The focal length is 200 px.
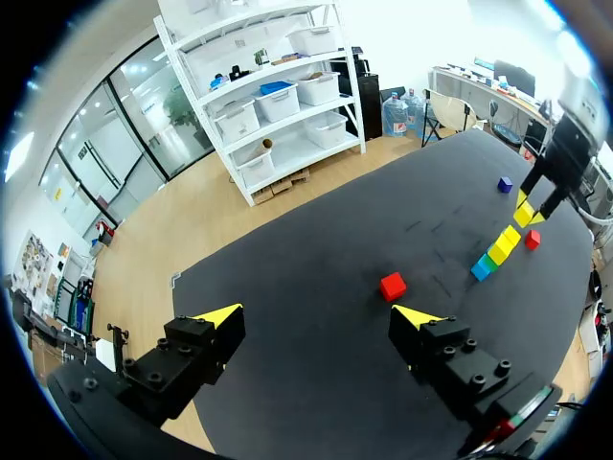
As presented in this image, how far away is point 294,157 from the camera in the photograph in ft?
5.172

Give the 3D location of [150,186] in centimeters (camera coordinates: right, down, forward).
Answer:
(-252.2, -73.0, 226.0)

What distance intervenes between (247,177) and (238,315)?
59.23 inches

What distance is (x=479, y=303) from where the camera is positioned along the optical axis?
0.239m

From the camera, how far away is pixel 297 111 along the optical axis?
1.223 m

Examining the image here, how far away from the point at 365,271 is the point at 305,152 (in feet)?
4.853

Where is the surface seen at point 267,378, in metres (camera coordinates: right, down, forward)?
(-0.075, 0.225, 0.250)

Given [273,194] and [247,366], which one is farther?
[273,194]

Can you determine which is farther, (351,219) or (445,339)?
(351,219)

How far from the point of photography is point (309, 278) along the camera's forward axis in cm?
34.2

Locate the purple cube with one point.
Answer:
(503, 184)

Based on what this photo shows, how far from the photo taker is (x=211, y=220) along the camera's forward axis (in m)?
1.595

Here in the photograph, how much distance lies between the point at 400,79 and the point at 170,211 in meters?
3.059

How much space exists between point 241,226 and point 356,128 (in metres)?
1.299

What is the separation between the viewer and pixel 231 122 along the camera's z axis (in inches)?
42.24

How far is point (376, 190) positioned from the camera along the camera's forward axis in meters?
0.430

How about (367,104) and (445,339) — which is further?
(367,104)

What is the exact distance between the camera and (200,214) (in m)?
1.686
